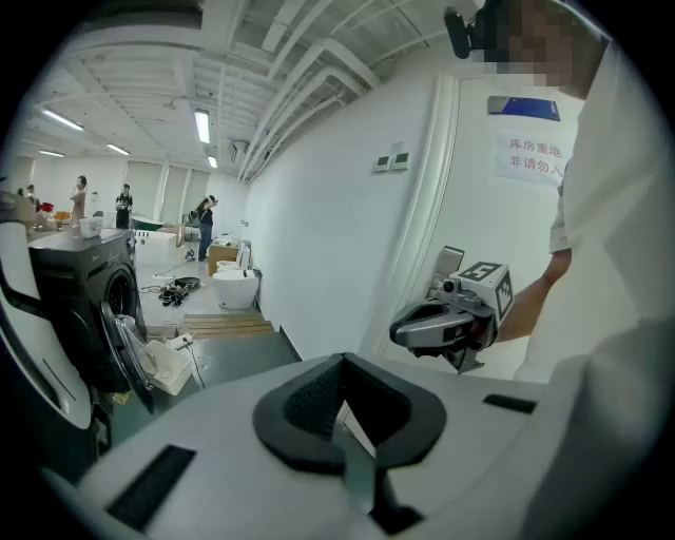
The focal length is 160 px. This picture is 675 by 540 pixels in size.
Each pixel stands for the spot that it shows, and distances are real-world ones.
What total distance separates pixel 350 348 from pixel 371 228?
0.634m

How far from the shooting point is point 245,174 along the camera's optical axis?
3757 millimetres

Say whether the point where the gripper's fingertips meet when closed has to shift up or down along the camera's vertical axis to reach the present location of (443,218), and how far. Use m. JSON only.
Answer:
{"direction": "up", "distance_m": 0.254}

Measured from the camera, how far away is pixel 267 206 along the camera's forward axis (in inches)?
91.36

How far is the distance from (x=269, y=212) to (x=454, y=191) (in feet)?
7.629

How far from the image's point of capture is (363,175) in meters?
0.801

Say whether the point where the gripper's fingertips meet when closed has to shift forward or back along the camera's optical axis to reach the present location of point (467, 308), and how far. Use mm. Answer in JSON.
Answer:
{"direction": "forward", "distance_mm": 74}

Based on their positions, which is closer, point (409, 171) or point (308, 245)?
point (409, 171)

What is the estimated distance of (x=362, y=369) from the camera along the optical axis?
84 millimetres

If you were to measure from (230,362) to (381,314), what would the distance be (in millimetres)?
1229

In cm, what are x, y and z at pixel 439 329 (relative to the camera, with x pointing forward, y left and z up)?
(17.9, -12.7, -7.1)

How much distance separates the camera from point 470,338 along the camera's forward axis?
18.3 cm

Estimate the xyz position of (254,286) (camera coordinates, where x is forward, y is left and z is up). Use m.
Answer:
(2.180, 1.258, -0.182)

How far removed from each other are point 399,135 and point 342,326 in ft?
3.470

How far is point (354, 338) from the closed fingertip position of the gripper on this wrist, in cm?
74.4

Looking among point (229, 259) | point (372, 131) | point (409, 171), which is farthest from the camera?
point (229, 259)

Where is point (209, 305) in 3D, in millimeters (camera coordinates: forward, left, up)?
(1885, 1870, -448)

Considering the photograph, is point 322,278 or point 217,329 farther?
point 217,329

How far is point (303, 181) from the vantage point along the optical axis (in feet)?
4.532

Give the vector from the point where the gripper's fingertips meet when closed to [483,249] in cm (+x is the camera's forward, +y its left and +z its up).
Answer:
(29.0, -44.4, 13.1)

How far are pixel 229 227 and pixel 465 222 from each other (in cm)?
605.6

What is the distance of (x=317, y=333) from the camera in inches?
41.47

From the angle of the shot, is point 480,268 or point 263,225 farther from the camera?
point 263,225

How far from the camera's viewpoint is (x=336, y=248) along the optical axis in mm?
941

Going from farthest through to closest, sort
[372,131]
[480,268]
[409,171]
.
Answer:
[372,131]
[409,171]
[480,268]

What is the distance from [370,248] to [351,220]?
218 mm

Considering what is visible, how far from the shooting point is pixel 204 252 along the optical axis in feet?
10.087
